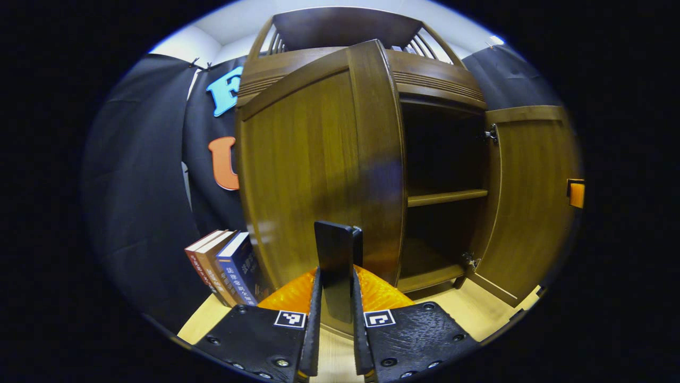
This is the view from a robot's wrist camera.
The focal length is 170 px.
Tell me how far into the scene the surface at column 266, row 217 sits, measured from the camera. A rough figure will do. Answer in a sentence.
From the lens, the surface at column 266, row 217 is about 0.25m away.
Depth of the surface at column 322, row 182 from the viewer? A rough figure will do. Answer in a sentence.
As far as I can tell, the surface at column 322, row 182 is 0.17m from the camera.
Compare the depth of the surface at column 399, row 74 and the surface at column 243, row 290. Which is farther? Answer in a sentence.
Between the surface at column 399, row 74 and the surface at column 243, row 290, the one lying at greater depth is the surface at column 243, row 290.
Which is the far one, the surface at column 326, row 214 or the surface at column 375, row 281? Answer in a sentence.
Of the pair the surface at column 326, row 214 and the surface at column 375, row 281, the one farther out is the surface at column 326, row 214.
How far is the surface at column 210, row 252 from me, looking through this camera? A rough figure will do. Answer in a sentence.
The estimated depth of the surface at column 210, row 252 from the camera is 0.29m.
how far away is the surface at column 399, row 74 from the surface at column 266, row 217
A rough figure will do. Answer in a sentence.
Between the surface at column 266, row 217 and the surface at column 399, row 74, the distance is 0.37m.
